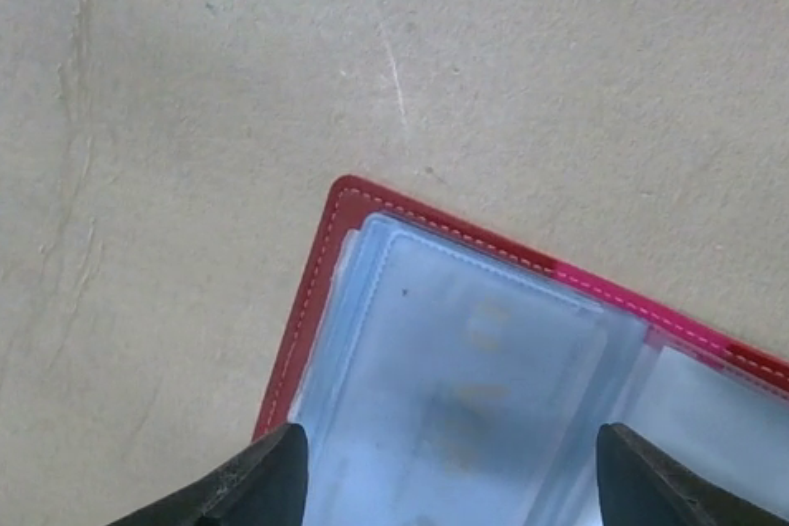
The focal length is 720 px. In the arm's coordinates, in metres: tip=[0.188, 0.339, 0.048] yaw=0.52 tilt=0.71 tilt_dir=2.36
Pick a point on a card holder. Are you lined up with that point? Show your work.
Card holder: pixel (467, 353)
Where the gripper would land, going straight down: (482, 398)
Gap right in the picture ≈ -0.004 m
Gap up in the picture ≈ 0.011 m
Picture right, in the arm's axes = (cos(yaw), sin(yaw)) = (cos(0.52), sin(0.52)) = (0.868, 0.497)
Picture up, in the arm's axes = (-sin(yaw), cos(yaw)) = (-0.497, 0.868)
Move = gap right · picture right + gap up · picture up = -0.004 · (0.868, 0.497) + 0.011 · (-0.497, 0.868) = (-0.009, 0.008) m
Target = tip + move = (0.188, 0.339) + (-0.009, 0.008) = (0.179, 0.347) m
Length of the move = √((-0.009)² + 0.008²) = 0.012 m
Lined up (within 0.02 m)? 0.012 < 0.02, so yes
